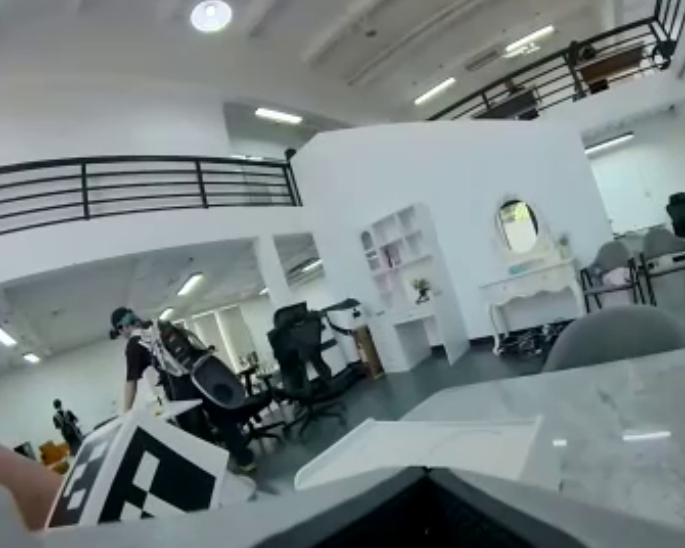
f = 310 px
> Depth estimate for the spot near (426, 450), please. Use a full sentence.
Relative to the camera, the spot near (426, 450) sits at a depth of 0.27 metres.
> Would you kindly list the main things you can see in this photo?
I can see people, chairs, a shelving unit, a dressing table with a mirror, railings, ceiling lights, a tabletop and a block with a black-and-white pattern.
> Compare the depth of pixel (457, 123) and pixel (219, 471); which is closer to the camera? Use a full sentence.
Looking at pixel (457, 123) and pixel (219, 471), the camera sits closer to pixel (219, 471).
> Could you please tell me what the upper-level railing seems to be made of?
It seems to be made of metal.
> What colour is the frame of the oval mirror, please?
White.
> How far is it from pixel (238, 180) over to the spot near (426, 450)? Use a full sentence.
The 3D distance between pixel (238, 180) and the spot near (426, 450) comes to 5.07 metres.
